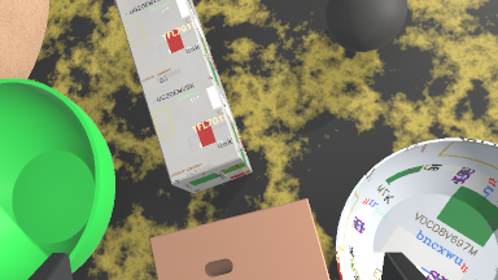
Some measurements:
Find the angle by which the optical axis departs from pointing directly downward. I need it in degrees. 16°
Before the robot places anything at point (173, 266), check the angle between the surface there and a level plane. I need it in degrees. 0°
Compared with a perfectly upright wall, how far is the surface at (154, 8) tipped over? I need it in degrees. 90°
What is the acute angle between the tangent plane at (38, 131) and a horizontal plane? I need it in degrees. 43°
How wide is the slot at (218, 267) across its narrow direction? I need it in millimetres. 7 mm
